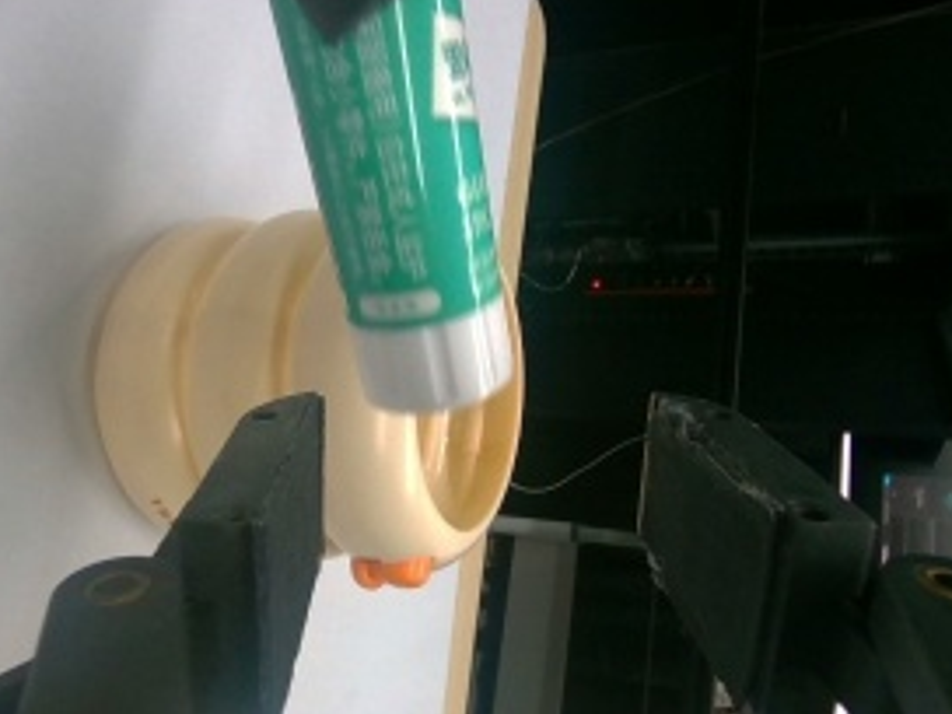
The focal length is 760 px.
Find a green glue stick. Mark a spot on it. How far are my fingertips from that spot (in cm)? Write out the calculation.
Where the fingertips would meet: pixel (475, 452), depth ≈ 11.2 cm
Green glue stick: pixel (376, 64), depth ≈ 9.4 cm
Ahead = object depth - fingertip depth = 9.4 - 11.2 = -1.8 cm
Right of the fingertips ≈ -1.4 cm
Down from the fingertips ≈ -4.9 cm
Distance = √(ahead² + right² + down²) = √((-1.8)² + (-1.4)² + (-4.9)²) = 5.4 cm
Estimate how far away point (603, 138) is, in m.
1.700
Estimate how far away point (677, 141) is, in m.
1.645
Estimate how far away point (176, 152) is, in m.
0.240
